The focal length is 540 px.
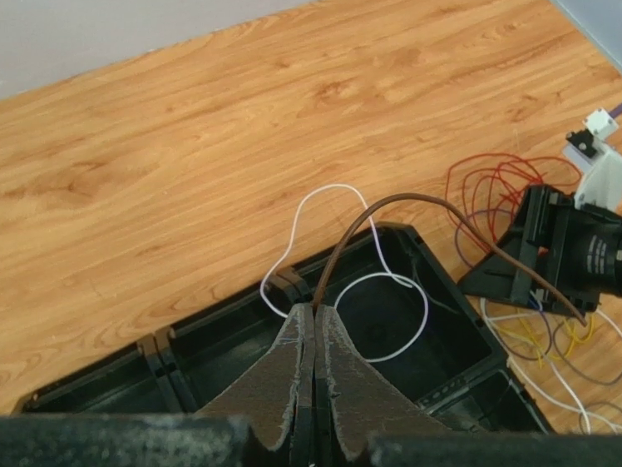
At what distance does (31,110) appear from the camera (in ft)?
2.05

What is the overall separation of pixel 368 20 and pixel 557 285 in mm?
455

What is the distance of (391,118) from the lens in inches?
25.41

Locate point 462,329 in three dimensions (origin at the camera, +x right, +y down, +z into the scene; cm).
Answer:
(13.0, 8.2, 45.8)

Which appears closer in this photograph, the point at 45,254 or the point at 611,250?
the point at 611,250

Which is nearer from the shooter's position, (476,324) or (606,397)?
(476,324)

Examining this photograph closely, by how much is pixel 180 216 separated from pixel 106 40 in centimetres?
23.9

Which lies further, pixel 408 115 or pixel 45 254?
pixel 408 115

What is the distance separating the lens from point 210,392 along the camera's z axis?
482mm

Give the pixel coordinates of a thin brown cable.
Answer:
[403, 198]

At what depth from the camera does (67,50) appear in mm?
622

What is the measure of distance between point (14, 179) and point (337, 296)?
0.37 metres

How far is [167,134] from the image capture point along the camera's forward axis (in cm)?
61.9

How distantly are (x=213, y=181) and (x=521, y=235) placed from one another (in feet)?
1.05

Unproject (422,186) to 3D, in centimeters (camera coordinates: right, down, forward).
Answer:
(12.4, -5.2, 60.1)

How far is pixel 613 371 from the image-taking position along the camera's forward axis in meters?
0.51

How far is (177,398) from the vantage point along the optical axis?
1.316 feet

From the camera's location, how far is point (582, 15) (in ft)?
2.62
